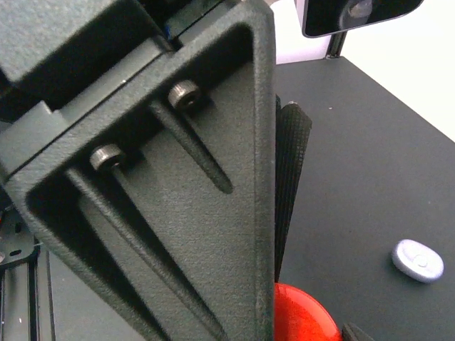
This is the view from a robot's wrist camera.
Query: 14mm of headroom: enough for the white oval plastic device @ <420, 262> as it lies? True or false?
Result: False
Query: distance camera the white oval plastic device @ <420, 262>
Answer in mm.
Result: Somewhere near 383mm.
